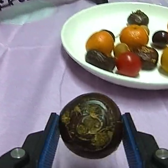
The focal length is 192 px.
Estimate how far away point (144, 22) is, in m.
0.34
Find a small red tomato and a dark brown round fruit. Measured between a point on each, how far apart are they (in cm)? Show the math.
Small red tomato: pixel (128, 63), depth ≈ 23.2 cm
Dark brown round fruit: pixel (91, 126), depth ≈ 10.4 cm
Difference in the image plane ≈ 6.0 cm
Depth difference = 23.2 - 10.4 = 12.8 cm
Straight-line distance = √(difference in the image plane² + depth difference²) = √(6.0² + 12.8²) = 14.1 cm
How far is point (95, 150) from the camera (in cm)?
10.2
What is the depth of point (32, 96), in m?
0.23
